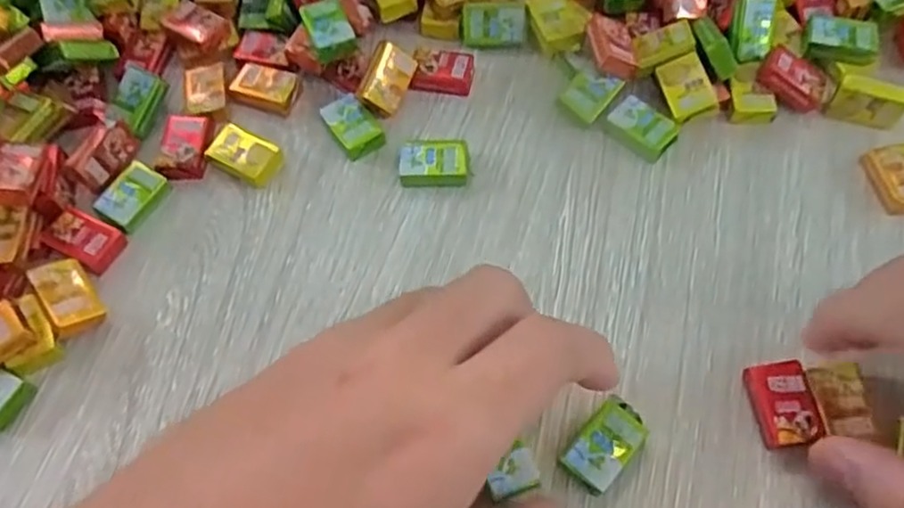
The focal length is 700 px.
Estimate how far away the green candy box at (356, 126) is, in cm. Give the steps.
Edges: (336, 99), (371, 151)
True span ~ 2.5 cm
Span in the image = sqrt((371 - 336)**2 + (151 - 99)**2) = 63 px
Distance from the camera = focal length * true span / span in the image = 700 * 2.5 / 63 = 27.8 cm
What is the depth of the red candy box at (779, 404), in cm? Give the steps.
Edges: (769, 362), (797, 445)
True span ~ 2.7 cm
Span in the image = sqrt((797 - 769)**2 + (445 - 362)**2) = 88 px
Distance from the camera = focal length * true span / span in the image = 700 * 2.7 / 88 = 21.5 cm
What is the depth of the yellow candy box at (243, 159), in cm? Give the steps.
Edges: (213, 139), (277, 171)
True span ~ 2.8 cm
Span in the image = sqrt((277 - 213)**2 + (171 - 139)**2) = 72 px
Distance from the camera = focal length * true span / span in the image = 700 * 2.8 / 72 = 27.2 cm
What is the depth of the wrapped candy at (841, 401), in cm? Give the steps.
Edges: (830, 361), (851, 437)
True span ~ 2.4 cm
Span in the image = sqrt((851 - 830)**2 + (437 - 361)**2) = 79 px
Distance from the camera = focal length * true span / span in the image = 700 * 2.4 / 79 = 21.3 cm
